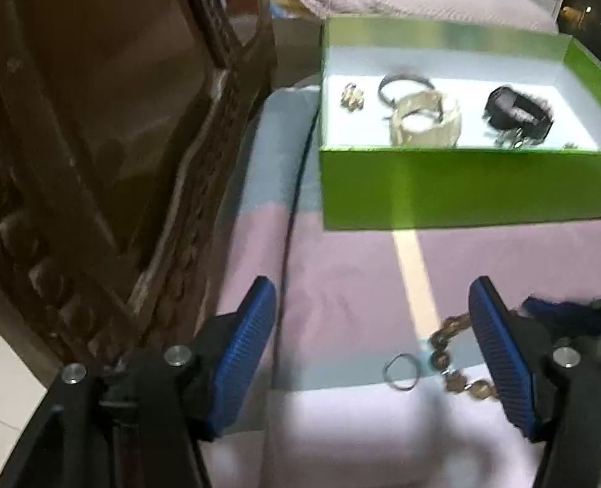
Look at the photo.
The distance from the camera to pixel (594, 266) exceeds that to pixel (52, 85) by 13.3 centimetres.
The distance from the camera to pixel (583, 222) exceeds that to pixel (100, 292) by 13.7 centimetres.
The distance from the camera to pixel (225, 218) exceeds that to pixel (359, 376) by 2.9 centimetres.
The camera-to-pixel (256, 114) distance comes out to 28.4 centimetres.
